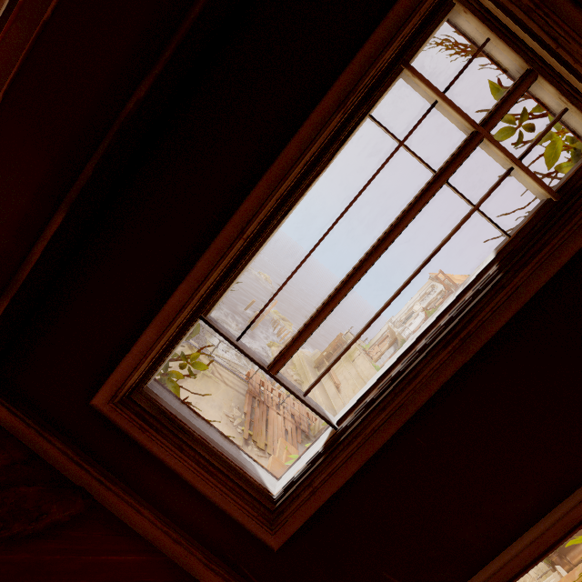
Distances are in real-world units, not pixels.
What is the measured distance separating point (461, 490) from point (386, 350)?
36.6 m

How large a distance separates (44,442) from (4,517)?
358 mm

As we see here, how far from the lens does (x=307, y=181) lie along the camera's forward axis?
1459 millimetres

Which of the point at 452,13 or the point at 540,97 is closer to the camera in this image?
the point at 452,13

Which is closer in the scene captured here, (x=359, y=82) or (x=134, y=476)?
(x=359, y=82)

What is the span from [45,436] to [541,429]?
104 inches

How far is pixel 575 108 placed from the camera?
134cm

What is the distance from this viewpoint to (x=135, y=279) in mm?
1517

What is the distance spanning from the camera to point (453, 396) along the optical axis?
1.48 m

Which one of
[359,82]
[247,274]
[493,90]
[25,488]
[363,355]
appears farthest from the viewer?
[247,274]

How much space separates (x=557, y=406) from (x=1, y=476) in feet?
9.21

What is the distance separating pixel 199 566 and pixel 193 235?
1.86m

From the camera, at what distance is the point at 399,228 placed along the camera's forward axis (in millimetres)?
1463

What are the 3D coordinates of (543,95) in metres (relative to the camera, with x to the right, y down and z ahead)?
(1.21, -0.94, 1.40)

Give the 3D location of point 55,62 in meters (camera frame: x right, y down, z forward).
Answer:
(-0.95, -0.92, 1.17)

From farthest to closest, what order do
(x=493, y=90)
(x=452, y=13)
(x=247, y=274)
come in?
(x=247, y=274) > (x=493, y=90) > (x=452, y=13)

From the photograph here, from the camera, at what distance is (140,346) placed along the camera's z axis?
1513 millimetres

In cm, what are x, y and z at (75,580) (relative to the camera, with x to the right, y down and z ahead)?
(-100, 134, 135)

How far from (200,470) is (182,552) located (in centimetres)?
53

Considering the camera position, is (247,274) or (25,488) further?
(247,274)

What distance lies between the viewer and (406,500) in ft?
5.16

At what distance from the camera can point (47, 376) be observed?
1628mm

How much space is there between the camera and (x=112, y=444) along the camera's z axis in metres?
1.66
